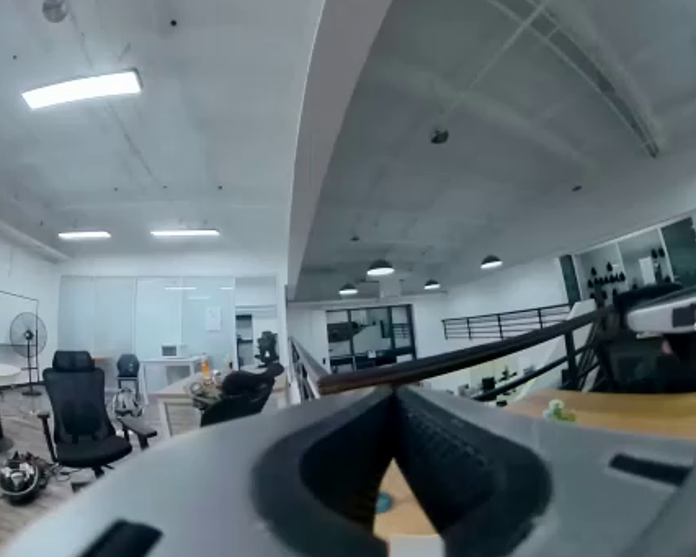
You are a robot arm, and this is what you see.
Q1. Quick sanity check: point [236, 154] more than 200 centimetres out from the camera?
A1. Yes

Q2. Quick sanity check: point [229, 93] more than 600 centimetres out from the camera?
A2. No

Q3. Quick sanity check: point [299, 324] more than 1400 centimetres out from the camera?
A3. No

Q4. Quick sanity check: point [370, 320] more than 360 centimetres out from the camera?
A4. Yes

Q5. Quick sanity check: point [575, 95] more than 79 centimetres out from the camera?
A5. Yes

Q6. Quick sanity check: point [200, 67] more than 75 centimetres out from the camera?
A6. Yes

